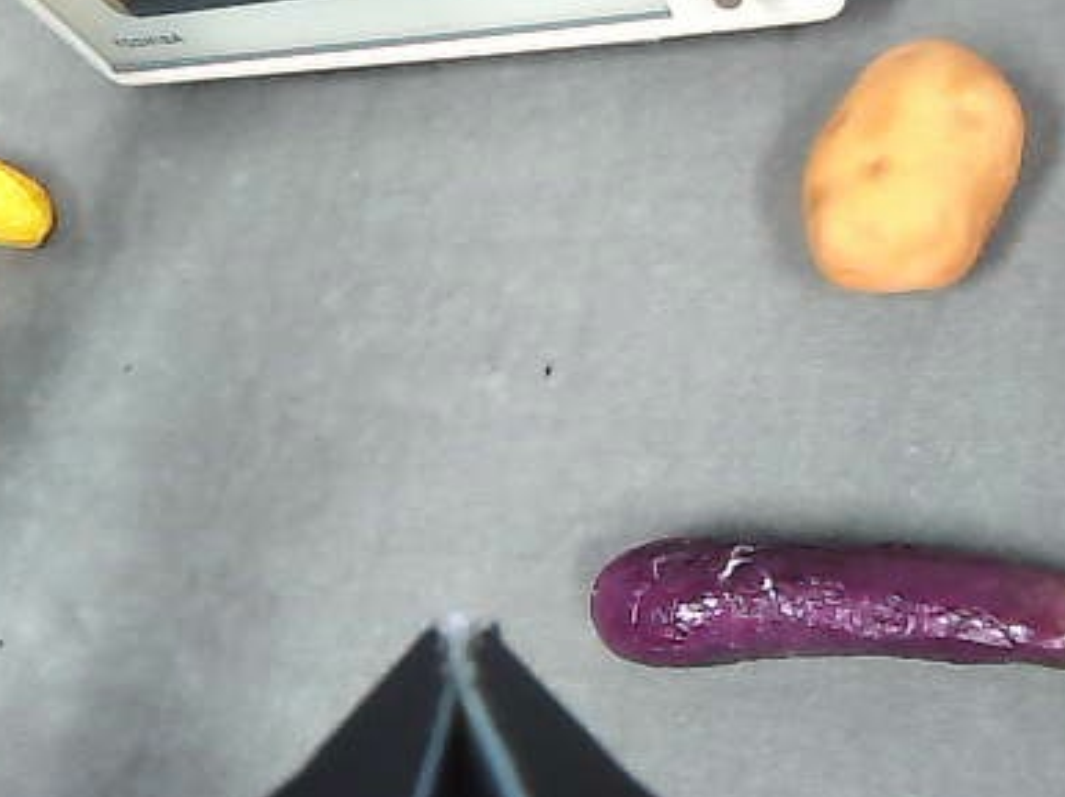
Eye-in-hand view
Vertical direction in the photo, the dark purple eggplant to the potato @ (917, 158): up.
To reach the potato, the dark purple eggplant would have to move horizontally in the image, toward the right.
